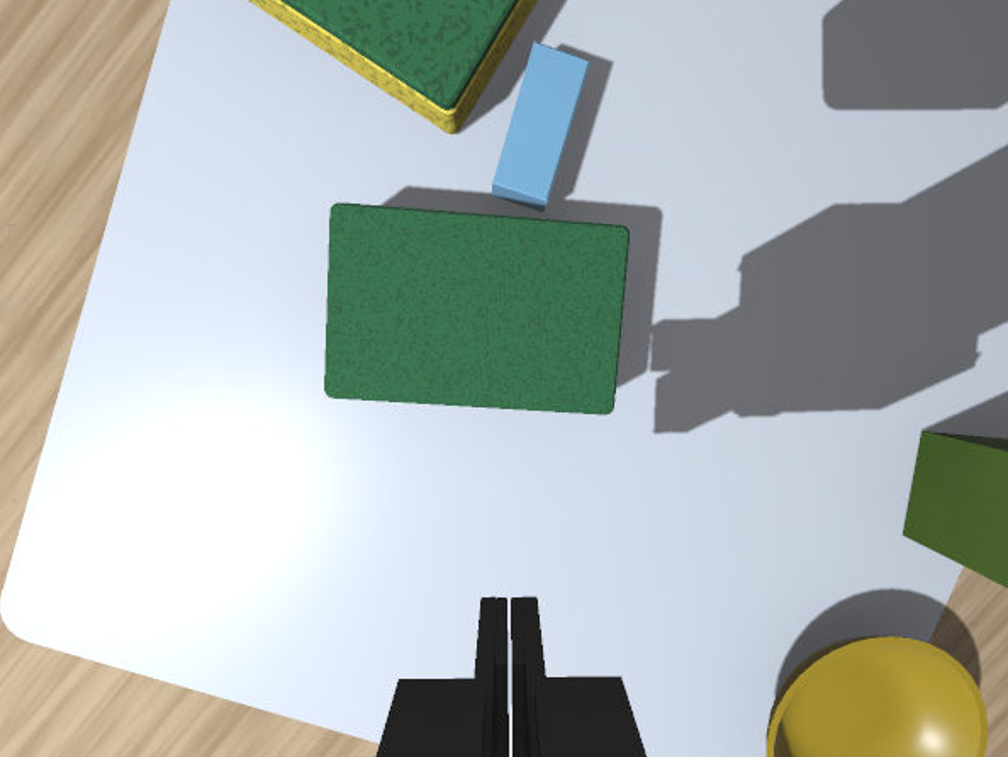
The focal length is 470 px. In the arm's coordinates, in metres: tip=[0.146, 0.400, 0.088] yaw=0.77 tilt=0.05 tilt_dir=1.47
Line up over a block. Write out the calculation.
Block: at (540, 126)
Going straight down, the gripper lands at: (500, 494)
Offset right in the picture ≈ 0.015 m
Offset up in the picture ≈ 0.135 m
Picture right, in the arm's axes = (cos(yaw), sin(yaw)) = (cos(0.77), sin(0.77)) = (0.718, 0.696)
Picture up, in the arm's axes = (-sin(yaw), cos(yaw)) = (-0.696, 0.718)
Move = offset right · picture right + offset up · picture up = 0.015 · (0.718, 0.696) + 0.135 · (-0.696, 0.718) = (-0.083, 0.107) m
Goal = tip + move = (0.146, 0.400) + (-0.083, 0.107) = (0.063, 0.507) m
Length of the move = √((-0.083)² + 0.107²) = 0.135 m
Lined up before moving (within 0.02 m)? 0.135 ≥ 0.02, so no
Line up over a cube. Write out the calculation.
Cube: at (985, 506)
Going straight down, the gripper lands at: (500, 494)
Offset right in the picture ≈ 0.170 m
Offset up in the picture ≈ 0.002 m
Picture right, in the arm's axes = (cos(yaw), sin(yaw)) = (cos(0.77), sin(0.77)) = (0.718, 0.696)
Picture up, in the arm's axes = (-sin(yaw), cos(yaw)) = (-0.696, 0.718)
Move = offset right · picture right + offset up · picture up = 0.170 · (0.718, 0.696) + 0.002 · (-0.696, 0.718) = (0.121, 0.120) m
Goal = tip + move = (0.146, 0.400) + (0.121, 0.120) = (0.267, 0.520) m
Length of the move = √(0.121² + 0.120²) = 0.170 m
Lined up before moving (within 0.02 m)? 0.170 ≥ 0.02, so no
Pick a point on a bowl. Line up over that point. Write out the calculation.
Bowl: at (878, 715)
Going straight down, the gripper lands at: (500, 494)
Offset right in the picture ≈ 0.160 m
Offset up in the picture ≈ -0.099 m
Picture right, in the arm's axes = (cos(yaw), sin(yaw)) = (cos(0.77), sin(0.77)) = (0.718, 0.696)
Picture up, in the arm's axes = (-sin(yaw), cos(yaw)) = (-0.696, 0.718)
Move = offset right · picture right + offset up · picture up = 0.160 · (0.718, 0.696) + (-0.099) · (-0.696, 0.718) = (0.184, 0.040) m
Goal = tip + move = (0.146, 0.400) + (0.184, 0.040) = (0.330, 0.440) m
Length of the move = √(0.184² + 0.040²) = 0.188 m
Lined up before moving (within 0.02 m)? 0.188 ≥ 0.02, so no
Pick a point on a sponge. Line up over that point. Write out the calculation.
Sponge: at (474, 309)
Going straight down, the gripper lands at: (500, 494)
Offset right in the picture ≈ -0.007 m
Offset up in the picture ≈ 0.073 m
Picture right, in the arm's axes = (cos(yaw), sin(yaw)) = (cos(0.77), sin(0.77)) = (0.718, 0.696)
Picture up, in the arm's axes = (-sin(yaw), cos(yaw)) = (-0.696, 0.718)
Move = offset right · picture right + offset up · picture up = -0.007 · (0.718, 0.696) + 0.073 · (-0.696, 0.718) = (-0.056, 0.048) m
Goal = tip + move = (0.146, 0.400) + (-0.056, 0.048) = (0.090, 0.448) m
Length of the move = √((-0.056)² + 0.048²) = 0.074 m
Lined up before moving (within 0.02 m)? 0.074 ≥ 0.02, so no
